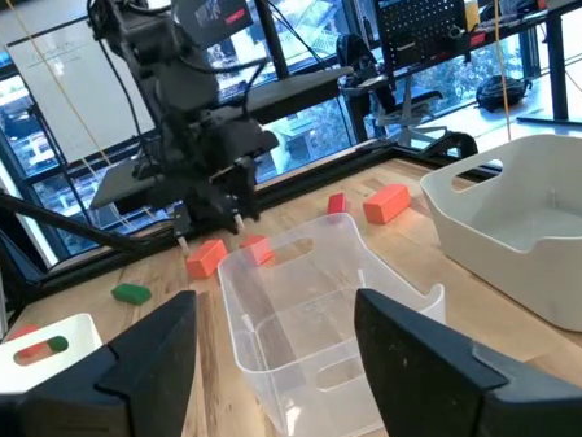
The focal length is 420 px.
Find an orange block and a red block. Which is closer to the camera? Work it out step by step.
Orange block: pixel (390, 200), depth ≈ 54.9 cm
Red block: pixel (257, 245), depth ≈ 43.3 cm
Compare the depths: 43.3 < 54.9
Closer: red block
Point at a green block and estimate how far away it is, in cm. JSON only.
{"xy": [134, 293], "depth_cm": 59.8}
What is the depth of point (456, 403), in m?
0.064
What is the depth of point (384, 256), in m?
0.477
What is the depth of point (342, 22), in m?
2.998
